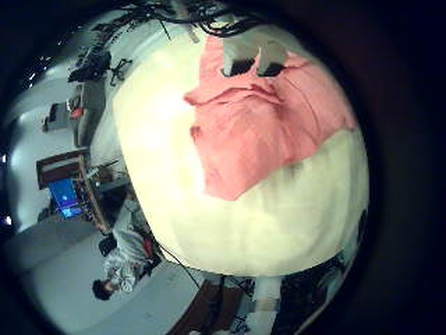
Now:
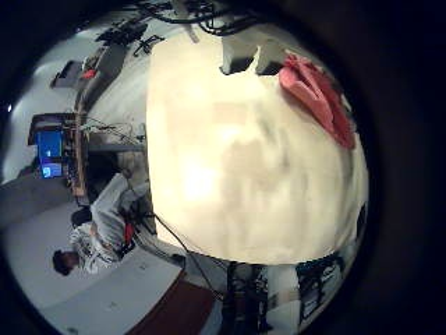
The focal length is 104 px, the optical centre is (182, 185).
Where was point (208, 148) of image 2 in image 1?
[172, 205]
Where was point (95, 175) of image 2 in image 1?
[111, 205]
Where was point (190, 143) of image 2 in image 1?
[160, 201]
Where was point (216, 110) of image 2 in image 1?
[168, 177]
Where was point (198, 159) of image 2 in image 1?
[169, 212]
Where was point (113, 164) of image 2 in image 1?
[124, 191]
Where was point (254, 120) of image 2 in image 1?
[196, 181]
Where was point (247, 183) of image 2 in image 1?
[203, 227]
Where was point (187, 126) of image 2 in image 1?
[155, 189]
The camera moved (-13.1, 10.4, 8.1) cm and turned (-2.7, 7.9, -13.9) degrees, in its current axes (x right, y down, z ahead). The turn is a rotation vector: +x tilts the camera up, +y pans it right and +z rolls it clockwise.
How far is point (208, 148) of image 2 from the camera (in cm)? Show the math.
In image 1: (172, 205)
Lens distortion: small
Without the rotation = (172, 205) rotated by (2.7, -7.9, 13.9) degrees = (153, 196)
Disparity in x = 153 - 208 = -55 px
Pixels from centre = 153 - 182 = -29 px
Depth = (focal length · move right - pixels from centre · move ahead) / disparity = (104 · (-13.1) - (-29) · 8.1) / (-55) = (-1362.4 - (-234.9)) / (-55) = -1127.5 / (-55) = 20.5 cm
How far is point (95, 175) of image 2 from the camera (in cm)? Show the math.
In image 1: (111, 205)
Lens distortion: too large to triangulate
Depth ≈ 135.0 cm
